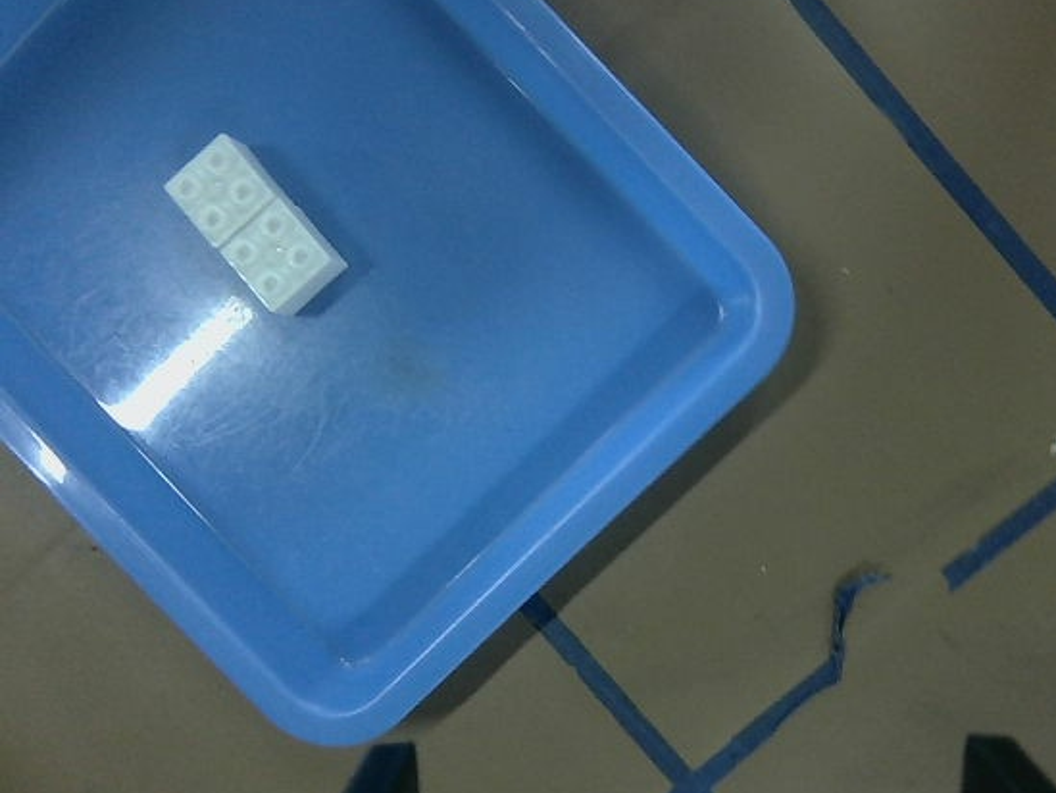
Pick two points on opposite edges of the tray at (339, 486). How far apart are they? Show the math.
Physical size ≈ 26.2 cm
Edges: (54, 491), (555, 18)
Size in pixels = √((555 − 54)² + (491 − 18)²) = 689 px
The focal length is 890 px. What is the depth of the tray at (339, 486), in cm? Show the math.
Depth = focal length × physical size ÷ size in pixels = 890 × 26.2 ÷ 689 = 33.8 cm
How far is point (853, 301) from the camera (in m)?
0.354
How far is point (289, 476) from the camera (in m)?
0.372
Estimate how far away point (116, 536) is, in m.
0.347
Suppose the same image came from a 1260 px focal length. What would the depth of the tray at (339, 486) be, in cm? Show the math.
Depth = focal length × physical size ÷ size in pixels = 1260 × 26.2 ÷ 689 = 47.9 cm
